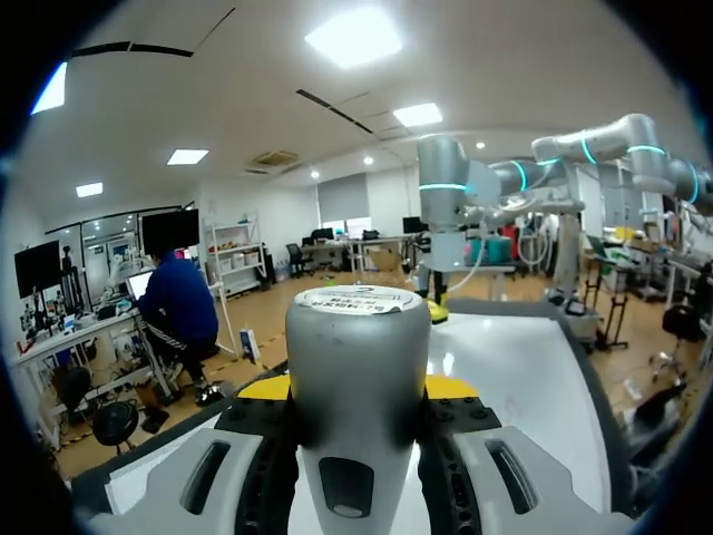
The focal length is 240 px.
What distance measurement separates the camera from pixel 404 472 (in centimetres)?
7.7

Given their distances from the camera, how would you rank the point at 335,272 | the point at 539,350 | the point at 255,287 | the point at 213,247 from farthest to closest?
the point at 335,272, the point at 255,287, the point at 213,247, the point at 539,350

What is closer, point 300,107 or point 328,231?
point 300,107

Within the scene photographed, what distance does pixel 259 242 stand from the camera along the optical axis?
4929 millimetres

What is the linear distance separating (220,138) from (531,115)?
4.50 meters

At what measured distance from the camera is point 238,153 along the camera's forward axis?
3166mm

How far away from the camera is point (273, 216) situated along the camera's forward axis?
5207 millimetres

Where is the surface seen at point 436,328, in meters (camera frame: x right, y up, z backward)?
(0.197, -0.140, -0.600)

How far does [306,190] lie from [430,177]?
19.859 feet

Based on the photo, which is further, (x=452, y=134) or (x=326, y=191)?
(x=326, y=191)

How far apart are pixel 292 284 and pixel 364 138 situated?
330.5 centimetres

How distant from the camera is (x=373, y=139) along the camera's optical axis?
361.3 cm

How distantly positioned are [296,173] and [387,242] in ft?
8.53

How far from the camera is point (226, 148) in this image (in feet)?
9.36

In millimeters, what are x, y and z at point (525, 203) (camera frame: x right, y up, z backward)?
(1046, 467, -1201)

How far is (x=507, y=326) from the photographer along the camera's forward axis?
1.768 feet

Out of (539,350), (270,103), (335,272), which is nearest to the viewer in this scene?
(539,350)

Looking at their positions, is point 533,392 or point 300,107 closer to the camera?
point 533,392

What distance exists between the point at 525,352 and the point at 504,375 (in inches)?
4.10

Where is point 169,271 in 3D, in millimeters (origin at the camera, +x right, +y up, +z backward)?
(-1187, 29, -1099)

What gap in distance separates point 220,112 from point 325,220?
4.21 metres

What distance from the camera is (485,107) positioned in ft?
7.39

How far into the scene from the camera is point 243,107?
1.92m
